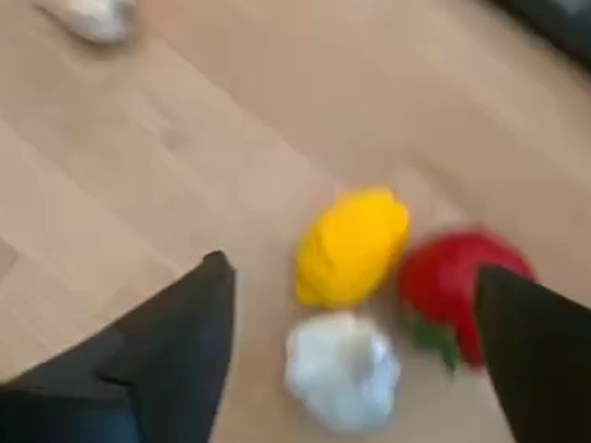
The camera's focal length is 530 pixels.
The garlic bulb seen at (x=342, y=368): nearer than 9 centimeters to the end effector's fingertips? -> no
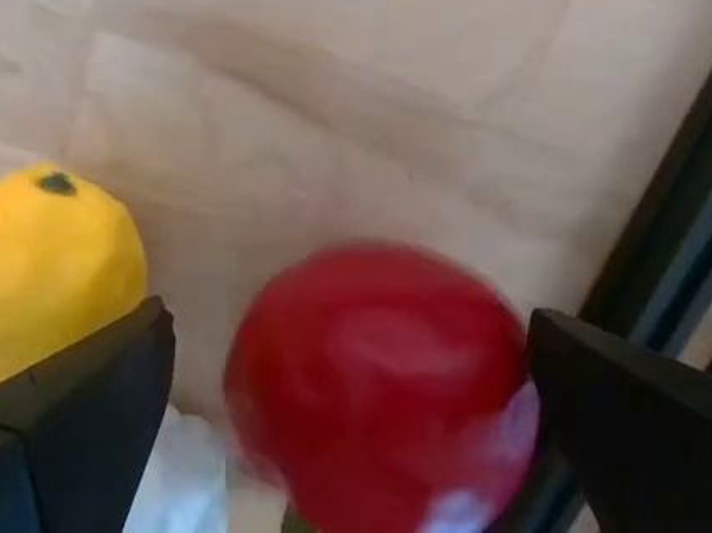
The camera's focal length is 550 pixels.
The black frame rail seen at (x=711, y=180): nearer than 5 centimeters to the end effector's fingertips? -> no
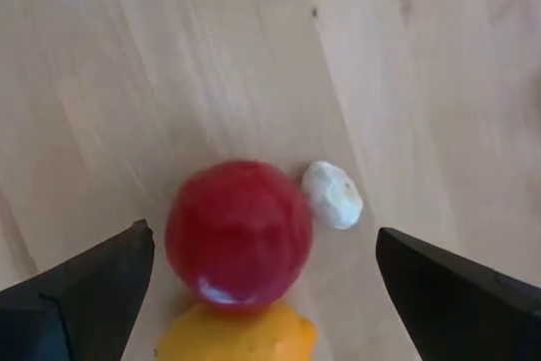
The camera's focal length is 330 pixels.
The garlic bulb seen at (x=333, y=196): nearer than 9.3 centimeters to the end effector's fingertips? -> yes
